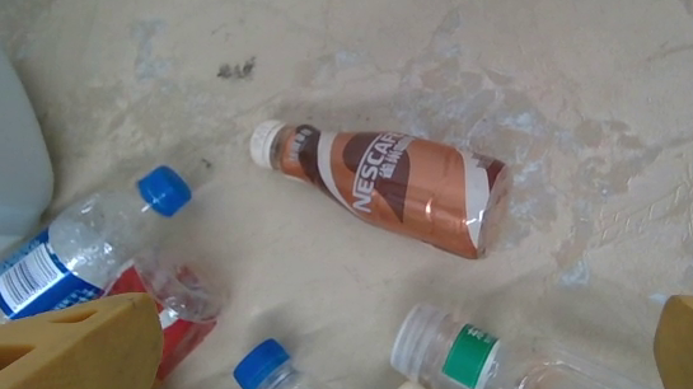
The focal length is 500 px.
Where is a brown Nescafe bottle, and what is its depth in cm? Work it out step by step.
Location: (401, 190)
Endpoints: (360, 218), (386, 132)
Size in pixels = √((386 - 360)² + (218 - 132)²) = 90 px
Real size ≈ 5.2 cm
Depth = focal length · real size / size in pixels = 500 · 5.2 / 90 = 28.9 cm
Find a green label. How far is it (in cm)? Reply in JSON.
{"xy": [471, 356], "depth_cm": 25.4}
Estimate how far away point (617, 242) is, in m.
0.301
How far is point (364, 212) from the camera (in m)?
0.281
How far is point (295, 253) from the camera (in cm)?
32.9
